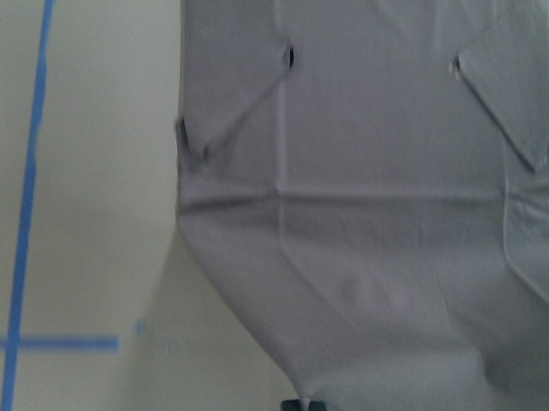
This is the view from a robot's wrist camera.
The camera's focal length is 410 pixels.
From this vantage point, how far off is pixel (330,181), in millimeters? Approx. 427 mm.
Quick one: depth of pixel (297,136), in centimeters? Approx. 42.8 cm.
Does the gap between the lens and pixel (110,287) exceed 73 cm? No.
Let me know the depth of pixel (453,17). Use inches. Approx. 19.5 in.
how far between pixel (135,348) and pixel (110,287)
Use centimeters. Approx. 6.3 cm.
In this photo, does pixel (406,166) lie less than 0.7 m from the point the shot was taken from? Yes.
